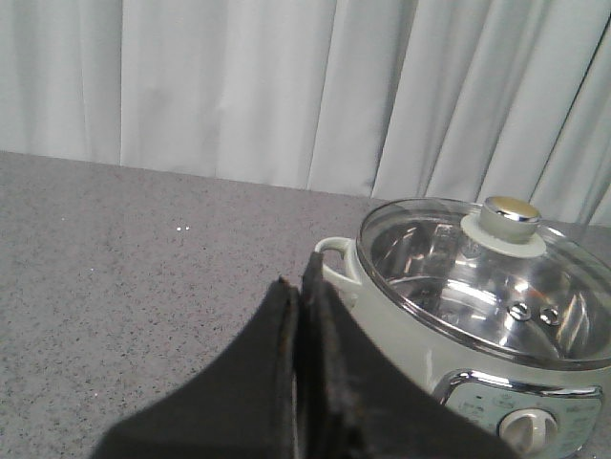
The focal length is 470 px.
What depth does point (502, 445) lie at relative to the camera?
0.186ft

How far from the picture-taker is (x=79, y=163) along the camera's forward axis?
77.2 centimetres

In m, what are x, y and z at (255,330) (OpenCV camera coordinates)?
(-0.010, 0.024, 0.094)

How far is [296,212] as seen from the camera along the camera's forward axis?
2.402 feet

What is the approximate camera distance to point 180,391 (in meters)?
0.07

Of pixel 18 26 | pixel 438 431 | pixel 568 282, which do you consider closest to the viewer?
pixel 438 431

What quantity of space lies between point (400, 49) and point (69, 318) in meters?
0.57

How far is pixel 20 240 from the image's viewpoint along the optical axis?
0.56m

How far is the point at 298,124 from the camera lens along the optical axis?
2.486 ft

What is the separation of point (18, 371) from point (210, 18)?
51.0 cm

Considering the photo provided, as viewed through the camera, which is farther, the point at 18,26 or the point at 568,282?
the point at 18,26

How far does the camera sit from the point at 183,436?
54mm

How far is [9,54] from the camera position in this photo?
2.254ft

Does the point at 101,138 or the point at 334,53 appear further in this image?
the point at 101,138

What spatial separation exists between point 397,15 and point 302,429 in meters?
0.69

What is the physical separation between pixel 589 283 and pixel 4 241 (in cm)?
62.6

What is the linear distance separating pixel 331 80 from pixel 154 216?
1.090ft

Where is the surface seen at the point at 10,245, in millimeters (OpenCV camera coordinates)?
(-347, 43, 554)

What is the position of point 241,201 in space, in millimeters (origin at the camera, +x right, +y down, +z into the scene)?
(-103, -11, 740)

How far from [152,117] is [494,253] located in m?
0.57

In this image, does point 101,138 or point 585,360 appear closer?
point 585,360

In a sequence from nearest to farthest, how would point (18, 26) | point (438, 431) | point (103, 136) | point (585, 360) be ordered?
point (438, 431) < point (585, 360) < point (18, 26) < point (103, 136)

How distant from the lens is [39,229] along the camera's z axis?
0.59 metres
